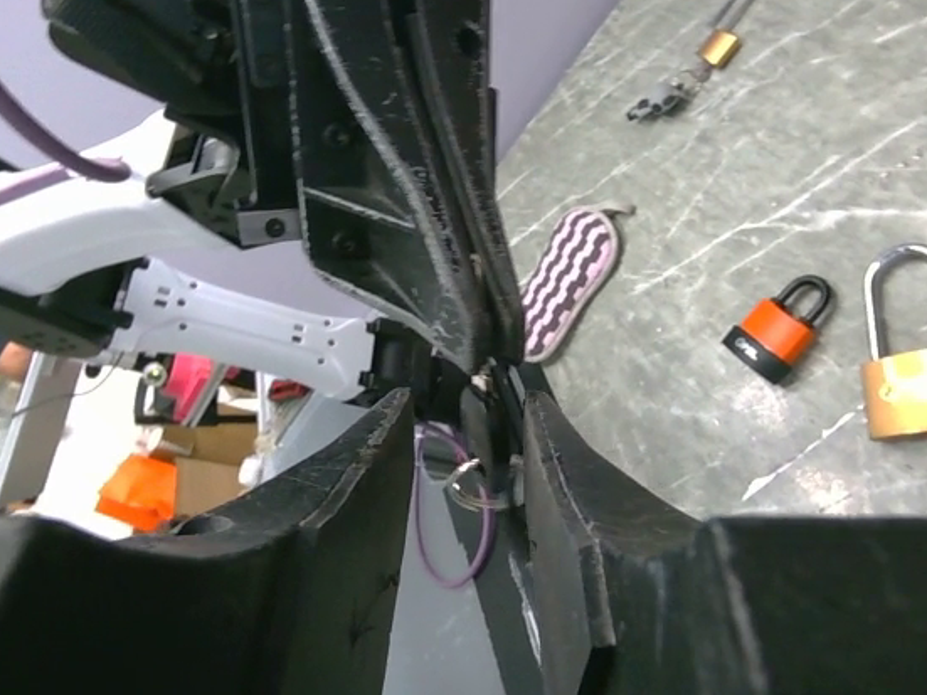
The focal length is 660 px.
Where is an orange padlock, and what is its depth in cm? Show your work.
Pixel: (773, 337)
Opposite edges: (747, 364), (827, 285)
Apparent size = √((827 − 747)² + (364 − 285)²) = 112 px
True size ≈ 7.1 cm
Depth = focal length × true size / apparent size = 660 × 7.1 / 112 = 41.8 cm
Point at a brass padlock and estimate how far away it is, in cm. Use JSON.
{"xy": [926, 391], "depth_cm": 34.9}
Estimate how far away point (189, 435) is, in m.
2.412
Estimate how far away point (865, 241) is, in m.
0.416
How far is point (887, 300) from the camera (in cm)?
39.5
